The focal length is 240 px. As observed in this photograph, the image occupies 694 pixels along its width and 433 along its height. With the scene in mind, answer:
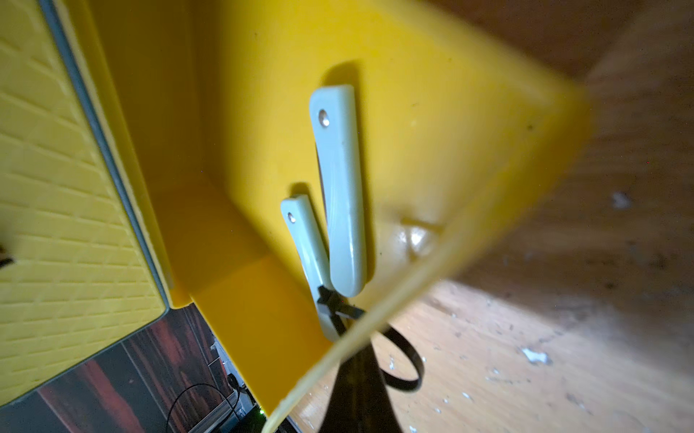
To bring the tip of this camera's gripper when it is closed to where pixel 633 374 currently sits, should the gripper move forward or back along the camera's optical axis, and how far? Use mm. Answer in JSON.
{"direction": "back", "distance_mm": 26}

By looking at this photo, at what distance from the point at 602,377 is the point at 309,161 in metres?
0.129

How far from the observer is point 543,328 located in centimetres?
8.1

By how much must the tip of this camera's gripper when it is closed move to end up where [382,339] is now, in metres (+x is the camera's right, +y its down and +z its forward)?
(0.019, 0.017, 0.047)

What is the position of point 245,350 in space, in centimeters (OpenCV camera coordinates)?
(-6.6, 8.0, 15.4)

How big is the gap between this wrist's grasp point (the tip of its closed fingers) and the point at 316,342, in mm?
85

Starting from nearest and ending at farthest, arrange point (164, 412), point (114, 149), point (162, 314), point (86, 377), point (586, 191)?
point (586, 191) < point (114, 149) < point (162, 314) < point (86, 377) < point (164, 412)

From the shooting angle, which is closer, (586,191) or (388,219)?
(586,191)

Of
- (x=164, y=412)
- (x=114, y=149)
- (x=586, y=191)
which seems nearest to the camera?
(x=586, y=191)

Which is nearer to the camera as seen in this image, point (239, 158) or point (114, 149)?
point (114, 149)

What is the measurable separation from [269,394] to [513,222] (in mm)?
155

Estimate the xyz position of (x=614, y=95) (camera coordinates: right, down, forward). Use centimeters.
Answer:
(5.9, -2.5, 5.4)

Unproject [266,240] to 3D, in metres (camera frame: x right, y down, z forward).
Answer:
(-0.065, 0.019, 0.193)

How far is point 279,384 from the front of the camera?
149 millimetres

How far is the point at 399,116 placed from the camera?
3.11 inches

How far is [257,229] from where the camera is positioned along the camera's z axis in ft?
0.646

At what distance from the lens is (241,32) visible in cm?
11.1

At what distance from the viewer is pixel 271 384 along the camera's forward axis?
147 millimetres

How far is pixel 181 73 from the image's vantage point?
150mm

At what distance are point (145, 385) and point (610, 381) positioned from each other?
0.787m

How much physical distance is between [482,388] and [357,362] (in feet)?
0.218

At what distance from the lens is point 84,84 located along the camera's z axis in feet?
0.226

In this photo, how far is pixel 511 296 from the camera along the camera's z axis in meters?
0.084

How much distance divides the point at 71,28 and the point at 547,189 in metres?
0.132

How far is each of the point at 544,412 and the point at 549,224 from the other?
0.235 ft

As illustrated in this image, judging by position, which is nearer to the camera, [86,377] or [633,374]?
[633,374]

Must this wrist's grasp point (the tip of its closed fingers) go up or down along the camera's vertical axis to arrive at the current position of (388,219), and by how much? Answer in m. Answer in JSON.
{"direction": "up", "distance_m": 0.049}
